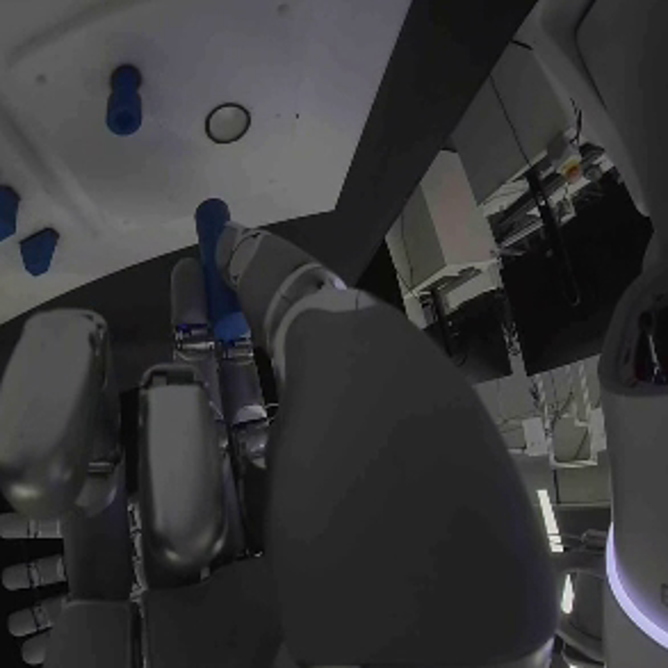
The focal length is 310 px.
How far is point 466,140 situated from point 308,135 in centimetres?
106.1

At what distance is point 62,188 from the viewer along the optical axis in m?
0.110

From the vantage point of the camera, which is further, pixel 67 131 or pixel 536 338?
pixel 536 338

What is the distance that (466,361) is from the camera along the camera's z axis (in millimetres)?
1646

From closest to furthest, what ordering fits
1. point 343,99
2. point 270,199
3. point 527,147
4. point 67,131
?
point 67,131 → point 343,99 → point 270,199 → point 527,147

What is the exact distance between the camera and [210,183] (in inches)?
6.61

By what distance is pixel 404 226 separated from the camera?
5.045 feet

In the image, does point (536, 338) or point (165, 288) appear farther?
point (536, 338)

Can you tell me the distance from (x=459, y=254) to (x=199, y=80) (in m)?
1.551

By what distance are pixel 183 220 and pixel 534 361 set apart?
118.6cm

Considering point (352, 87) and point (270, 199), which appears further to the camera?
point (270, 199)

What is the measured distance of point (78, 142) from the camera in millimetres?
97

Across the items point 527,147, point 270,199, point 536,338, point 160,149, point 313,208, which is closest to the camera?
point 160,149

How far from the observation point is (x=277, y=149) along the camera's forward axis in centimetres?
16.8

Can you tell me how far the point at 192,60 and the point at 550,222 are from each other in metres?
1.125

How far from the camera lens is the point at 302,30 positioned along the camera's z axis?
108 millimetres

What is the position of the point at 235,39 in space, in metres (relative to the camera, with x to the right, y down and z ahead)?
(-0.035, -0.094, 0.098)

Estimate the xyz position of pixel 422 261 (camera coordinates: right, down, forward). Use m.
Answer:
(0.453, -0.300, 1.533)

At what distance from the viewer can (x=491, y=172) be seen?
929mm

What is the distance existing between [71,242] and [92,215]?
2.7cm

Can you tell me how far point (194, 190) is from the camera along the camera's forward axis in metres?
0.167

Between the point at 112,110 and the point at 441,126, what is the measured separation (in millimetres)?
208

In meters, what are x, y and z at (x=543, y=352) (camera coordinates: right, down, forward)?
(0.758, 0.035, 0.977)
